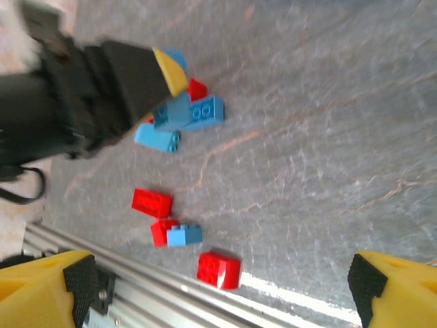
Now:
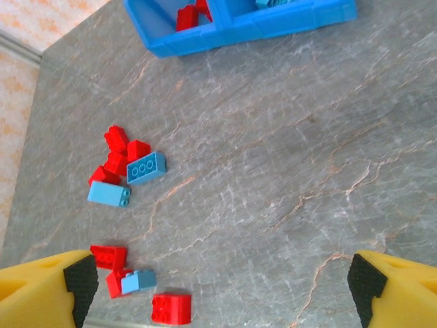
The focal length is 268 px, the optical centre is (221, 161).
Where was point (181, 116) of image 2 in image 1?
[248, 54]
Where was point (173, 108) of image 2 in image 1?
[239, 43]
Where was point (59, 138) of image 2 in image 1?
hidden
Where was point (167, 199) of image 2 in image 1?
[222, 153]
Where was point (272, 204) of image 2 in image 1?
[358, 182]
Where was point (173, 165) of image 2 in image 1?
[233, 114]
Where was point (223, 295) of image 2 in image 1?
[278, 270]
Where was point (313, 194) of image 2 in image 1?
[419, 180]
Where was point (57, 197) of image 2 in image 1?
hidden
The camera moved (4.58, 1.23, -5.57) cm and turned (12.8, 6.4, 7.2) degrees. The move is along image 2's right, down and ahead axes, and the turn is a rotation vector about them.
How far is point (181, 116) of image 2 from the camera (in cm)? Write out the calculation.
In image 1: (248, 54)
Lens distortion: small
Corrected for the turn = (248, 54) rotated by (-12.8, -6.4, -7.2) degrees = (208, 118)
Parallax in x = 208 - 181 = 27 px
Pixels from centre = 208 - 221 = -13 px
Depth = (focal length * move right - pixels from centre * move ahead) / parallax = (268 * 4.58 - (-13) * (-5.57)) / 27 = (1227.44 - 72.41) / 27 = 1155.03 / 27 = 42.8 cm
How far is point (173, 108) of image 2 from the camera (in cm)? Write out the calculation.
In image 1: (239, 43)
Lens distortion: small
Corrected for the turn = (239, 43) rotated by (-12.8, -6.4, -7.2) degrees = (198, 109)
Parallax in x = 198 - 173 = 25 px
Pixels from centre = 198 - 221 = -23 px
Depth = (focal length * move right - pixels from centre * move ahead) / parallax = (268 * 4.58 - (-23) * (-5.57)) / 25 = (1227.44 - 128.11) / 25 = 1099.33 / 25 = 44.0 cm
